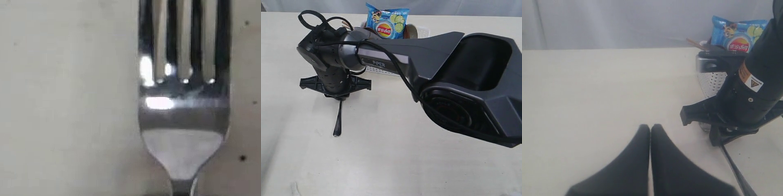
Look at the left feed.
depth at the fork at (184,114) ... 11.3 centimetres
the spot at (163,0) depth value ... 11.8 centimetres
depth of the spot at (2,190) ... 13.2 centimetres
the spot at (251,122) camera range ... 12.0 centimetres
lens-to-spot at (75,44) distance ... 12.6 centimetres
